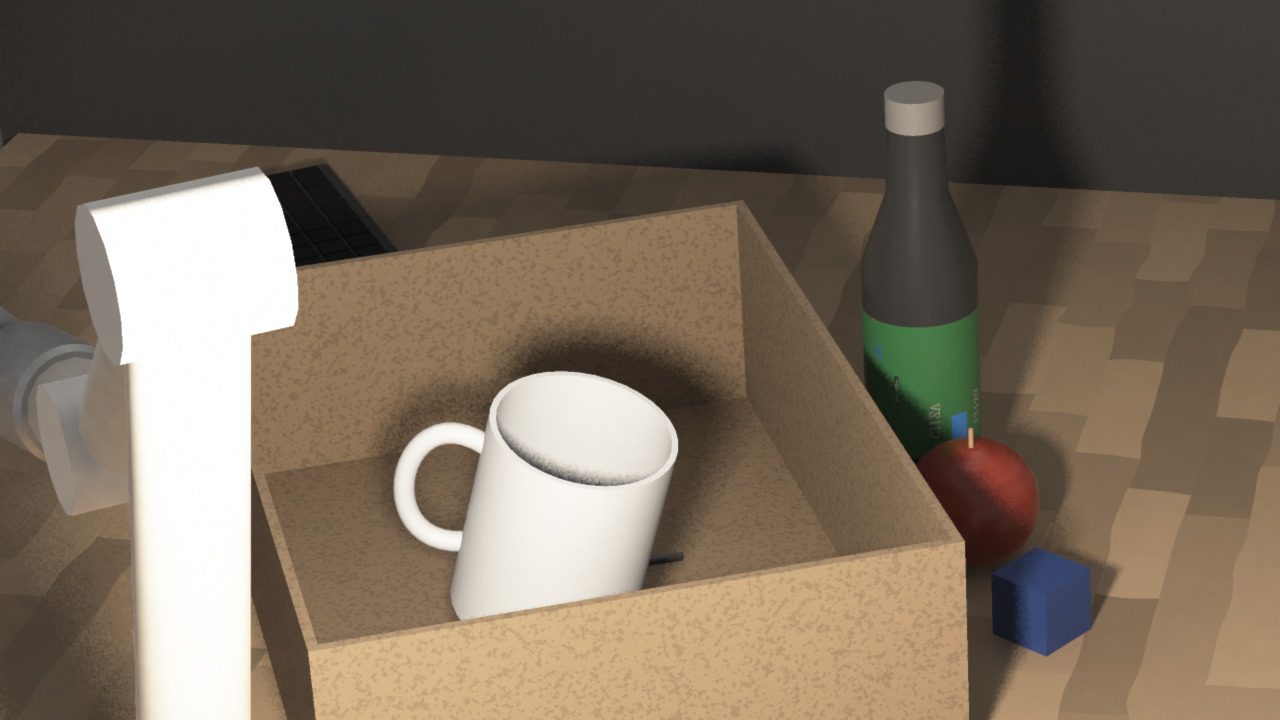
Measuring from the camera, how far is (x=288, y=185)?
2397 millimetres

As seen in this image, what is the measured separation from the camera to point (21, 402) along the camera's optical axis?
5.652 feet

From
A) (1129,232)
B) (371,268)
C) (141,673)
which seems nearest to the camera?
(141,673)

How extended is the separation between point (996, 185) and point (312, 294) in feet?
1.706

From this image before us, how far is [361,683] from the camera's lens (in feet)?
5.555

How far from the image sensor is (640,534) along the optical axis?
175.7 cm

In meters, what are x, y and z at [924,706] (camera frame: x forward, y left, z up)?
(1.767, -0.131, -0.159)

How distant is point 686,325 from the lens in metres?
2.104

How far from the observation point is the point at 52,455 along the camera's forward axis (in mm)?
1672

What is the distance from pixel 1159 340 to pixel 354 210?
51.4cm

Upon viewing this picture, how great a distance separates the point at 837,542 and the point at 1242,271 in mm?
403

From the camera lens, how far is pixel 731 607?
172.0 centimetres

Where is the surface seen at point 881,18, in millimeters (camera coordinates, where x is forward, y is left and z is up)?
(2346, -147, 208)

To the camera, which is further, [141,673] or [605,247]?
[605,247]

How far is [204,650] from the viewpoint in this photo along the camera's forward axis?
147.4 centimetres

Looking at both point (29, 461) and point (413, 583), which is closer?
point (413, 583)

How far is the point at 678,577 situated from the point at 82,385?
41.1 centimetres

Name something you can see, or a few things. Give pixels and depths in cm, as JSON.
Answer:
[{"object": "block", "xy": [1041, 601], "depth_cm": 185.9}, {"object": "mug", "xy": [540, 514], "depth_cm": 173.6}]
